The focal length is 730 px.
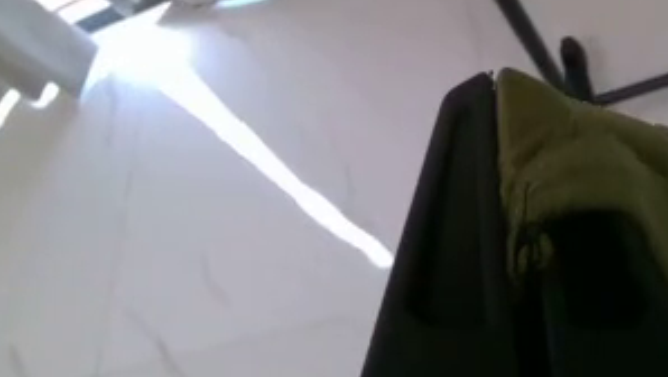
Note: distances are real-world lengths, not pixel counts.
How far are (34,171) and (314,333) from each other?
90.1 centimetres

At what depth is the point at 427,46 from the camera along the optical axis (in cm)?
131.4

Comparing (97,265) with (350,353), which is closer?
(350,353)

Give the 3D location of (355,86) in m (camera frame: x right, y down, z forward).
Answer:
(0.045, -0.193, 1.366)

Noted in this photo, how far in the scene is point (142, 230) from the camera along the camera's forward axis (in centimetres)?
149.8

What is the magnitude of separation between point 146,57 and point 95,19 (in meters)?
0.205

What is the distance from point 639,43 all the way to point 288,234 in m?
0.674

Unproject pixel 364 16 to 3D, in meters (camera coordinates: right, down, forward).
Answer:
(0.064, -0.340, 1.424)

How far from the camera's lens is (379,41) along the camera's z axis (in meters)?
1.378

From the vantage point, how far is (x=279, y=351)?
1216mm

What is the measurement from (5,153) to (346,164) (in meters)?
0.971

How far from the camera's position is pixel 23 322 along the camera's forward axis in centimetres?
156.7

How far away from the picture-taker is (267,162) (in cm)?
139.9

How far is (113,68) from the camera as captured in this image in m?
1.776

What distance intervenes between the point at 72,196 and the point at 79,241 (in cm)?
12.3

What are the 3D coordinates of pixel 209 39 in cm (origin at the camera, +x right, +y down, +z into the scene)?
(-26.8, -33.2, 163.9)

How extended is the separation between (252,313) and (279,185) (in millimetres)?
234

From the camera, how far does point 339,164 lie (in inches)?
51.43

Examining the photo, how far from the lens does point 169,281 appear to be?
4.603 feet
